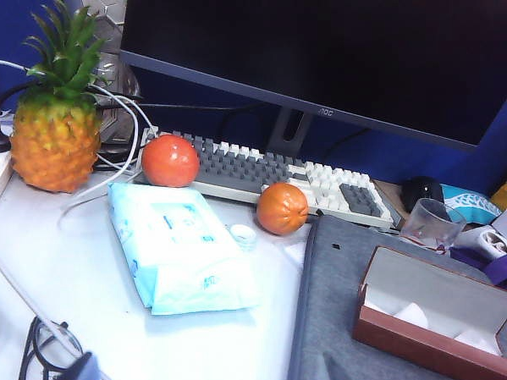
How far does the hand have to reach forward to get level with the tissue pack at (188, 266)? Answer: Roughly 24.3 cm.
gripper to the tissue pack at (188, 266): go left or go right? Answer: Left.
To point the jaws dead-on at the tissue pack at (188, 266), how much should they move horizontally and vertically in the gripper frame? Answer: 4.9 cm to the left, 16.3 cm down.
